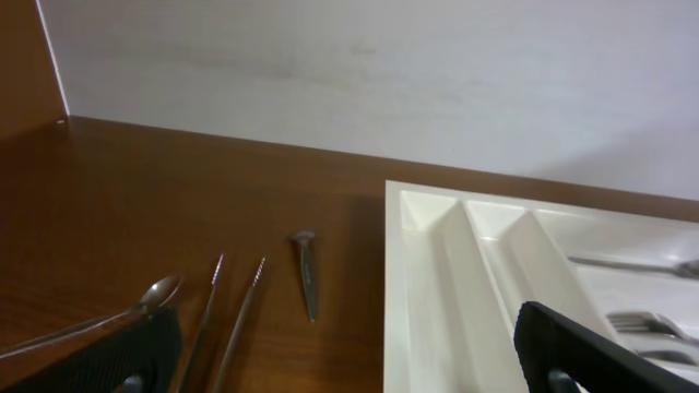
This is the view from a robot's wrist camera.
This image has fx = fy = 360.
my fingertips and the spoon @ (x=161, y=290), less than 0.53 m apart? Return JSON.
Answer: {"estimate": true}
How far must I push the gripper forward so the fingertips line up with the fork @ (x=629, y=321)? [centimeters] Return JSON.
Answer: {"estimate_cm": 17.7}
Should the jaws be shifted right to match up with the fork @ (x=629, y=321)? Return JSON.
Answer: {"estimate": true}
